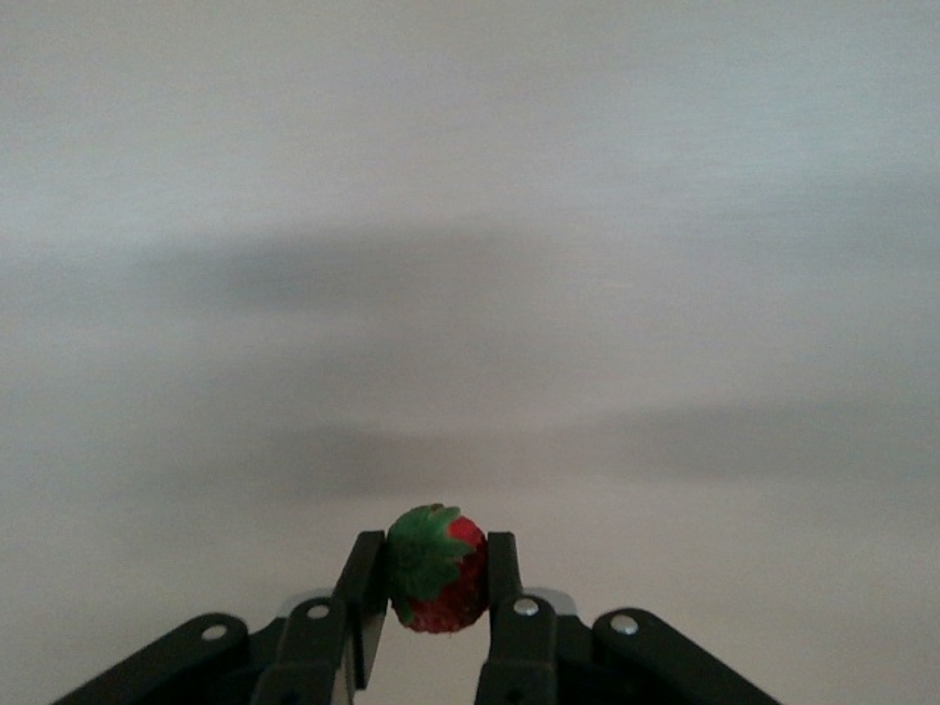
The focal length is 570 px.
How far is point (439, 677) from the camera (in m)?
0.28
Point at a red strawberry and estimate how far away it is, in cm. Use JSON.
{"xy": [435, 544], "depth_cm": 14.3}
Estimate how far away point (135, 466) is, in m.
0.27
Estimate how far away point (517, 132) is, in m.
0.22
